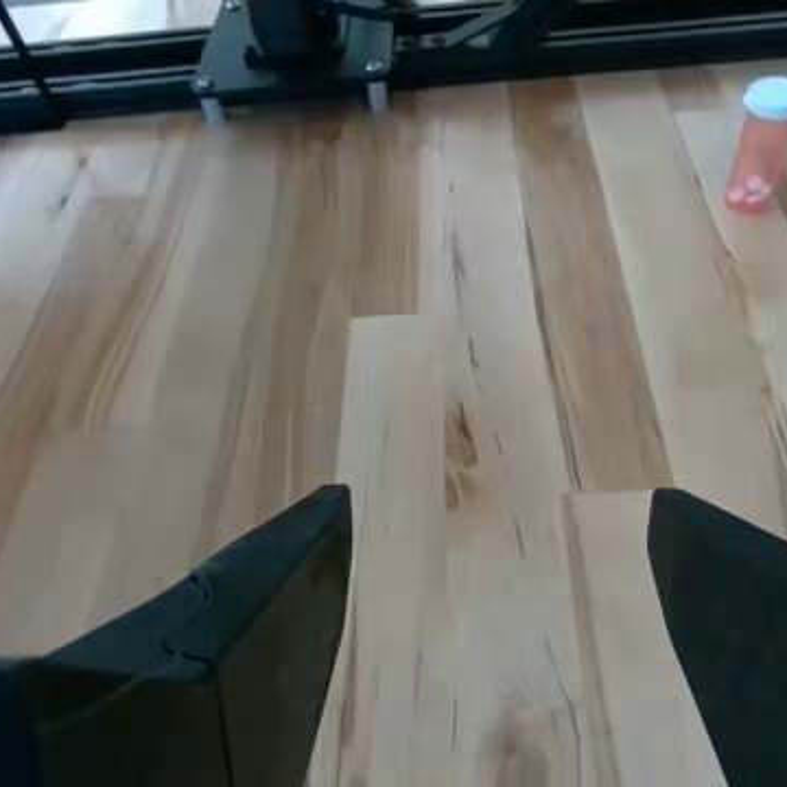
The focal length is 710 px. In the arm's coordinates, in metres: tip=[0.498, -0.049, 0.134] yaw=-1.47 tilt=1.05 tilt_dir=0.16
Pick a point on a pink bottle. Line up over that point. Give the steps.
Pink bottle: pixel (779, 95)
Where the gripper would land: (527, 762)
Offset right in the image ≈ 0.137 m
Offset up in the image ≈ 0.268 m
Image right, in the arm's axes = (cos(yaw), sin(yaw)) = (cos(-1.47), sin(-1.47)) = (0.101, -0.995)
Image up, in the arm's axes = (-sin(yaw), cos(yaw)) = (0.995, 0.101)
Move = offset right × image right + offset up × image up = 0.137 × (0.101, -0.995) + 0.268 × (0.995, 0.101) = (0.280, -0.109) m
Target = tip + move = (0.498, -0.049) + (0.280, -0.109) = (0.778, -0.158) m
Length of the move = √(0.280² + (-0.109)²) = 0.300 m
Lined up already (within 0.02 m)? 0.300 ≥ 0.02, so no
